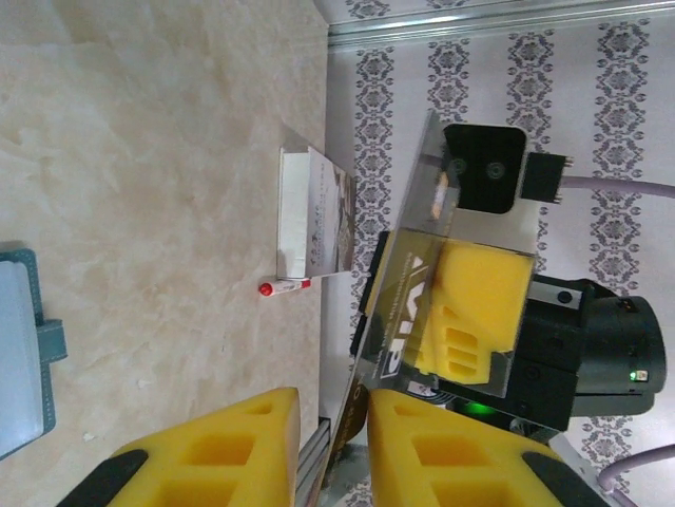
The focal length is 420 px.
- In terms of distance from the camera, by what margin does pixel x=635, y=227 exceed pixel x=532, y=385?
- approx. 47.7 cm
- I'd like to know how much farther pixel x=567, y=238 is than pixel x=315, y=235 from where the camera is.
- approx. 11.3 cm
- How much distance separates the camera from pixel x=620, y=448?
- approx. 63.9 cm
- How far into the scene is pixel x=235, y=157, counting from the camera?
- approx. 43.2 cm
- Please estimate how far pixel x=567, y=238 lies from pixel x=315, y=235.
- approx. 42.8 cm
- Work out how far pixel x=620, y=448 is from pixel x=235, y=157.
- approx. 71.2 cm
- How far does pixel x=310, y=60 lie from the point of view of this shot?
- approx. 64.0 cm
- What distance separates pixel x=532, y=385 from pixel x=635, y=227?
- approx. 63.0 cm
